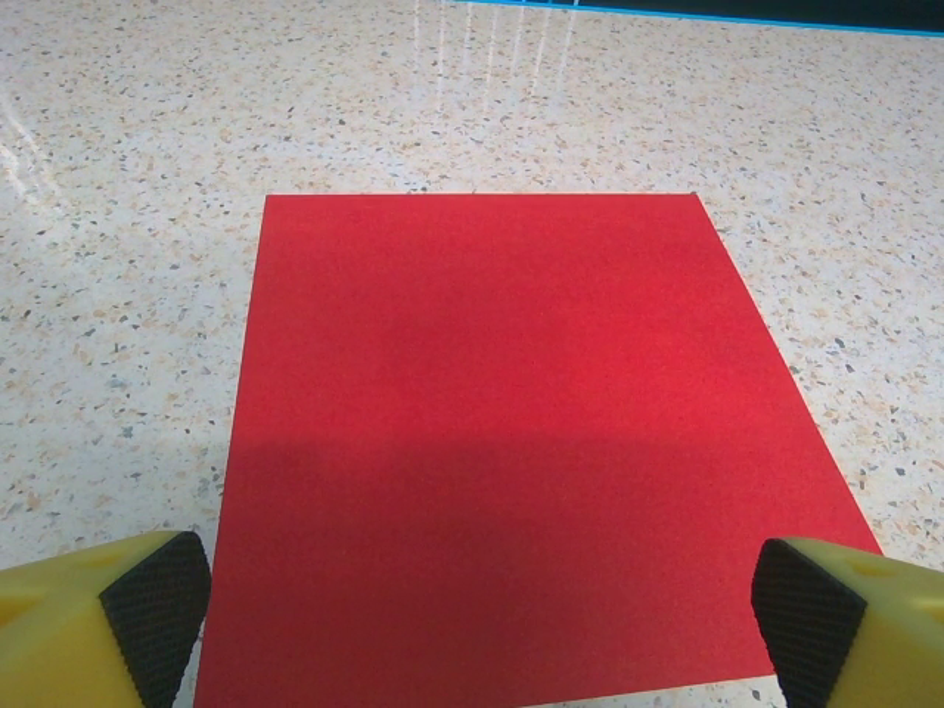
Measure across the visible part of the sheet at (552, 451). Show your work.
Real span ≈ 19.0 cm
Edges: (230, 451), (829, 451)
Apparent span = 829 - 230 = 599 px
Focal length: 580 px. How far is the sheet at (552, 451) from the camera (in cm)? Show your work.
Depth = focal length × real span / apparent span = 580 × 19.0 / 599 = 18.4 cm
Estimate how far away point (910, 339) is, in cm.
22.0
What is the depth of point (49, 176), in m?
0.235
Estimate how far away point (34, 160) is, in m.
0.240
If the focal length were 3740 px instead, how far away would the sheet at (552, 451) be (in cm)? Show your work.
Depth = focal length × real span / apparent span = 3740 × 19.0 / 599 = 118.6 cm
